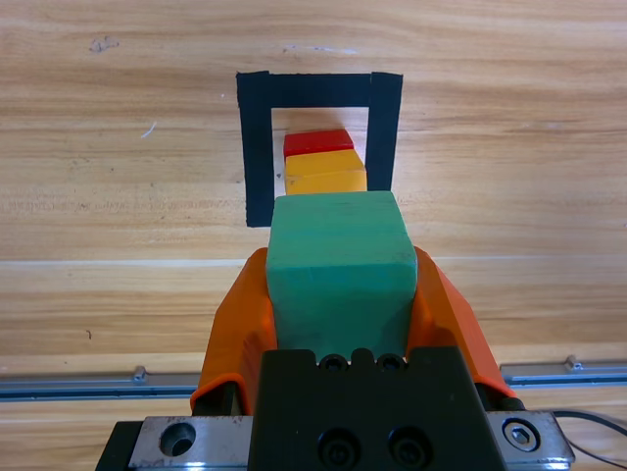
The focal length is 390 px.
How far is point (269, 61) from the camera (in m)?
0.23
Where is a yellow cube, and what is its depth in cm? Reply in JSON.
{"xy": [323, 172], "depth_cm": 18.5}
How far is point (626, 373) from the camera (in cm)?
34.8
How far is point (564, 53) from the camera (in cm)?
23.6
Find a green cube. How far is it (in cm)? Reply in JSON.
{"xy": [343, 262], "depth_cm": 10.4}
